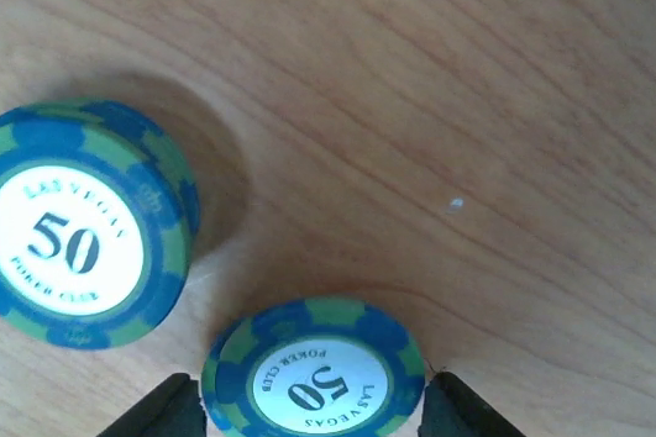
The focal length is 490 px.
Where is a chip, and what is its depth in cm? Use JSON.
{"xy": [73, 212], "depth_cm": 7.5}
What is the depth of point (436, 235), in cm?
9.0
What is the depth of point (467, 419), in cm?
6.9
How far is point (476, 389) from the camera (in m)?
0.10
